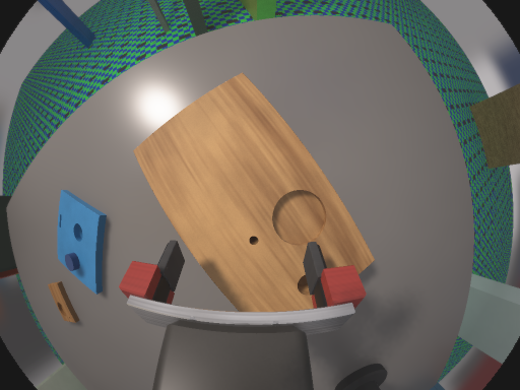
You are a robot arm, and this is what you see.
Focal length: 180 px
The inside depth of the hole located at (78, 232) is 0.4 in.
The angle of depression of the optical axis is 88°.
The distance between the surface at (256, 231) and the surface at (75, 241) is 9.5 in.
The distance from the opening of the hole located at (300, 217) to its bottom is 0.2 in.
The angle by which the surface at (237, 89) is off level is 0°.
